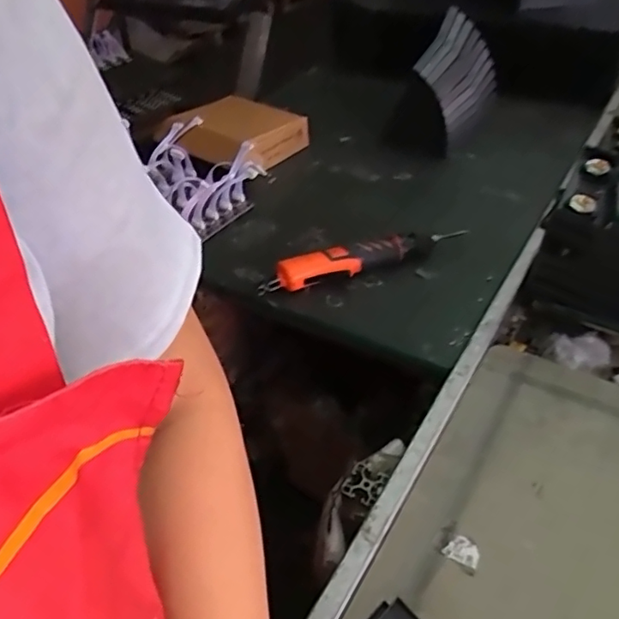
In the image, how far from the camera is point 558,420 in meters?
0.619

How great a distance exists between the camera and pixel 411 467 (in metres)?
0.579

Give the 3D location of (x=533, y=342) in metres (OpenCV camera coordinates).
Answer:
(0.286, 0.042, 0.746)

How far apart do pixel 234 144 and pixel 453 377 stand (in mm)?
629

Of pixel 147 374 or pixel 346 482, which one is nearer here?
pixel 147 374

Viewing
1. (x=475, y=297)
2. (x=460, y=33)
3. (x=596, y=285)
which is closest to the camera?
(x=596, y=285)

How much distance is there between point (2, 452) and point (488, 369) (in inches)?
23.08

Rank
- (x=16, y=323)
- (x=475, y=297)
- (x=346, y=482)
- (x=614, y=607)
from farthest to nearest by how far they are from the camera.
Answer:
(x=475, y=297) > (x=346, y=482) > (x=614, y=607) > (x=16, y=323)

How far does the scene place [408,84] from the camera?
1.055 meters

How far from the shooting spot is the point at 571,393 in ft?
2.094

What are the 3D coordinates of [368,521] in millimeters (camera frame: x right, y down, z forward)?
(54, 196, 541)

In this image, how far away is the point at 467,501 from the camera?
54.9 centimetres

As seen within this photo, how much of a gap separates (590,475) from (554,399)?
0.313 feet

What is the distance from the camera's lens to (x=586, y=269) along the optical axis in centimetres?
66.9

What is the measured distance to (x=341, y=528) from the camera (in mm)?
601

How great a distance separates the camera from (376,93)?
122.4cm

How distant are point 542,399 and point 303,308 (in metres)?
0.316

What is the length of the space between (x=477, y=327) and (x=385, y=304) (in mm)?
128

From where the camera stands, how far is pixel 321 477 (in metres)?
1.203

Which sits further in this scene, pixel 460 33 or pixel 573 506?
pixel 460 33

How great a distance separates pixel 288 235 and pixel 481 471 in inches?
19.78

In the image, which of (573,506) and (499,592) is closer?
(499,592)

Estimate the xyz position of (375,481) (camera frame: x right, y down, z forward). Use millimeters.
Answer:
(66, 174, 593)
